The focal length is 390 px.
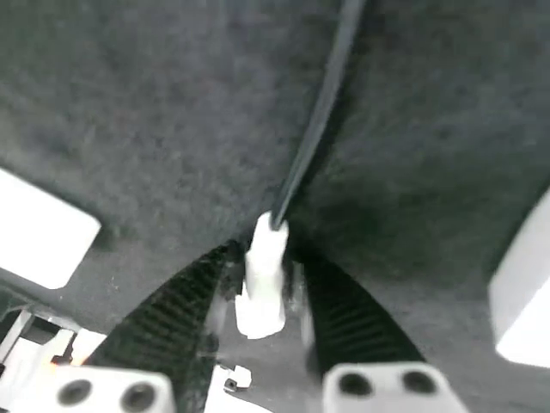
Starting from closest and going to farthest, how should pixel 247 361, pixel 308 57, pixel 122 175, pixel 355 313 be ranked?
1. pixel 308 57
2. pixel 355 313
3. pixel 122 175
4. pixel 247 361

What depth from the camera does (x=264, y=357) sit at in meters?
0.22

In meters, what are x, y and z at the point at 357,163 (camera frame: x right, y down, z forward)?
(0.020, -0.009, 0.090)

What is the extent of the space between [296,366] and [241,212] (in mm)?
134

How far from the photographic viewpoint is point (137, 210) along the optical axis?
0.422 ft

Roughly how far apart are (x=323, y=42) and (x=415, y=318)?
107mm

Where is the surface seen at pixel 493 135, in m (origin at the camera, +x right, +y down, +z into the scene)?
(0.043, -0.013, 0.076)

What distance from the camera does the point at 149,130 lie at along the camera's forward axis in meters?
0.10

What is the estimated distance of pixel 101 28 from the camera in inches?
3.12

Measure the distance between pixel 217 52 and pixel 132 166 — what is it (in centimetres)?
4.9

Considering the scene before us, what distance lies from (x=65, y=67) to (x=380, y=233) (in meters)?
0.09

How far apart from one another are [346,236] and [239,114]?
4.8cm

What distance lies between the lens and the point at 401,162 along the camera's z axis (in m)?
0.09

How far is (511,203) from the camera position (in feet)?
0.29

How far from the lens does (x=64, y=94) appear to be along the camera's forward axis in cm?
9.6

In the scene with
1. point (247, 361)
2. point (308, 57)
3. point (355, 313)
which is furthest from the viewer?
point (247, 361)

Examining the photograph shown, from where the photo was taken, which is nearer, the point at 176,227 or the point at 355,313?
the point at 355,313

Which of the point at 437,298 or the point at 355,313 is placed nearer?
the point at 355,313

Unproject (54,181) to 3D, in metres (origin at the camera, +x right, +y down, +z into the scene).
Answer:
(-0.070, -0.006, 0.127)

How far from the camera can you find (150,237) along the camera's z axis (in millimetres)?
141

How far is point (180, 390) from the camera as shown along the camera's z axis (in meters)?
0.08

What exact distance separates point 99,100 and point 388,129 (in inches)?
2.67
